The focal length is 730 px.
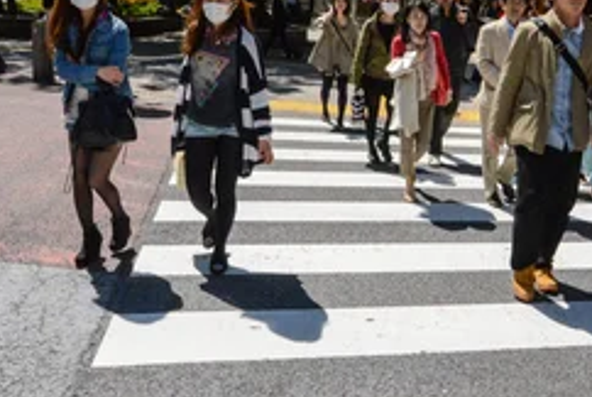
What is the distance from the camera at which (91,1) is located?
4.68m

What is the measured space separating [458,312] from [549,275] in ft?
2.44

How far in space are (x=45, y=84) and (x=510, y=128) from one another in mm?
9582

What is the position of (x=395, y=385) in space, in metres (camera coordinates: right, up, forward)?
(0.49, -0.88, 3.54)

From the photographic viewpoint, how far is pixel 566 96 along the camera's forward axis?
14.0 ft

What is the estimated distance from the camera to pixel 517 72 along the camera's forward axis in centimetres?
431

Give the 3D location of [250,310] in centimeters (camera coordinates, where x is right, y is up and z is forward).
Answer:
(-24, -63, 440)

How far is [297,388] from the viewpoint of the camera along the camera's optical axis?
3525mm

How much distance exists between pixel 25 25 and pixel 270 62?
602 cm

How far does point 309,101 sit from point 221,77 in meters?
8.10

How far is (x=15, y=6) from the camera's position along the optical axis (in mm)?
21893

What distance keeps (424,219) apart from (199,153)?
7.55 feet

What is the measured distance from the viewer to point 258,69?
4.74 meters

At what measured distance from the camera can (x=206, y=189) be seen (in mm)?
4943

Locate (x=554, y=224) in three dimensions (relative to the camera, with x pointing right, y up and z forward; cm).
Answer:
(166, -16, 452)

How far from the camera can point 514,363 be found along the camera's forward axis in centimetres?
376

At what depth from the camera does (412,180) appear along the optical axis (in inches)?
269

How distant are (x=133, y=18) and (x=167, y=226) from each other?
16.3 meters
